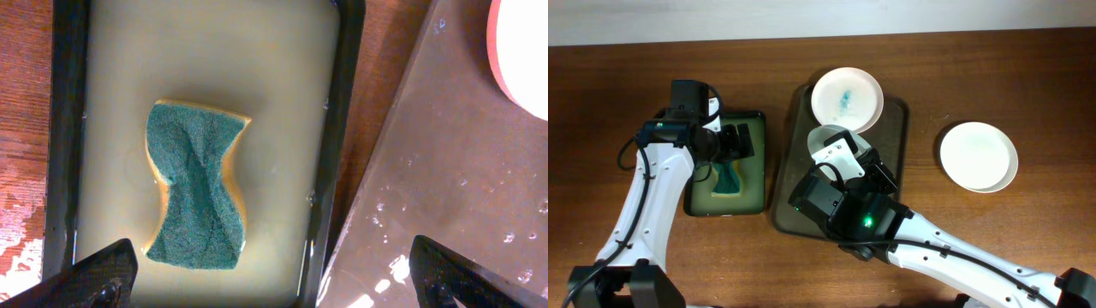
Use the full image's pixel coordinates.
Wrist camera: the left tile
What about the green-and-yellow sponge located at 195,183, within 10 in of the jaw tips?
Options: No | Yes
Yes
